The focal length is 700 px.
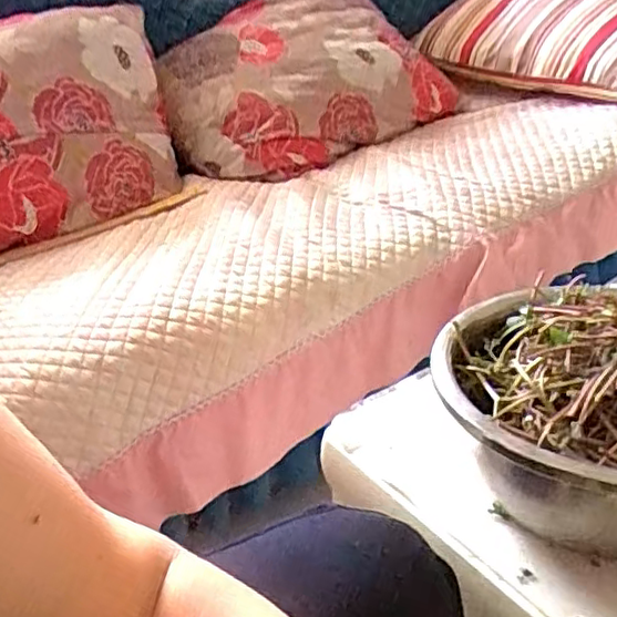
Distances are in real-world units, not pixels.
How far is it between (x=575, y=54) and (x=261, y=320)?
1053 mm

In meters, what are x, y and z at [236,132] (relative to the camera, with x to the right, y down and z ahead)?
(-0.146, -0.357, 1.420)

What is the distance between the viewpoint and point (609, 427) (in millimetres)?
431

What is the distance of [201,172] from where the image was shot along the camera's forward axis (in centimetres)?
144.4

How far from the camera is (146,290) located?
97.1 centimetres

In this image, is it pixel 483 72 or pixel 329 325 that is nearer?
pixel 329 325

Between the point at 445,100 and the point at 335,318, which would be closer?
the point at 335,318

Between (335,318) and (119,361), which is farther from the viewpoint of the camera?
(335,318)

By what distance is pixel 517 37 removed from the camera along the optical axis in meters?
1.782

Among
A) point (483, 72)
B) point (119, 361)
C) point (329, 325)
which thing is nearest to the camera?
point (119, 361)

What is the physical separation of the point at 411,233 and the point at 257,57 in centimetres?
62.2

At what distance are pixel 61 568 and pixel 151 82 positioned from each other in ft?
4.163

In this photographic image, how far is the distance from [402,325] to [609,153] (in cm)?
54.5

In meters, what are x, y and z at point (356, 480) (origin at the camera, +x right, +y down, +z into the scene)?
(0.039, 0.140, 0.564)

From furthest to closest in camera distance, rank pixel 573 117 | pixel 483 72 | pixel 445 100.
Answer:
pixel 483 72
pixel 445 100
pixel 573 117

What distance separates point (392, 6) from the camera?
2.106 metres

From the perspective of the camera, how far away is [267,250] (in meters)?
1.046

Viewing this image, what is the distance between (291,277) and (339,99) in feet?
1.937

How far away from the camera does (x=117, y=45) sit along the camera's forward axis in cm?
134.1

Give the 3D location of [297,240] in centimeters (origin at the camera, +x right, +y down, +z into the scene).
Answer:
(-1.8, -10.5, 109.1)

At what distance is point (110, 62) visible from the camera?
130.9 cm

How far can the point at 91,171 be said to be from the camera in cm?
124.3

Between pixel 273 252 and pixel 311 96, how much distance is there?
497mm
